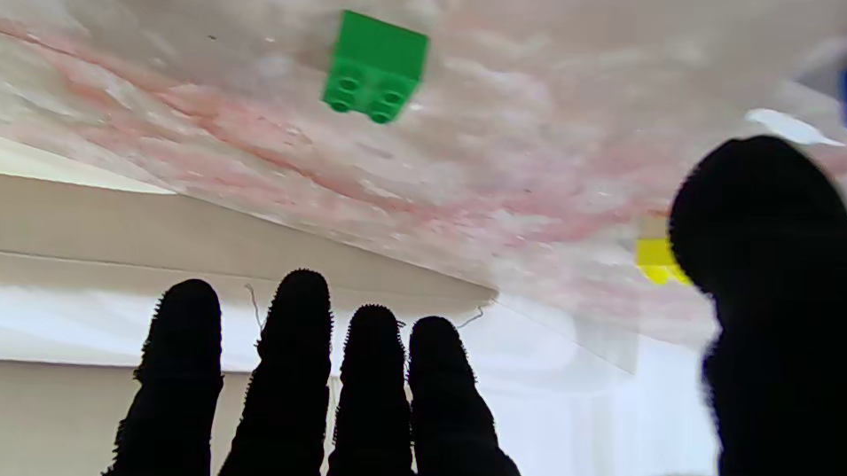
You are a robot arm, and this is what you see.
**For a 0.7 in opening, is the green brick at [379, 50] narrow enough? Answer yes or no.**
no

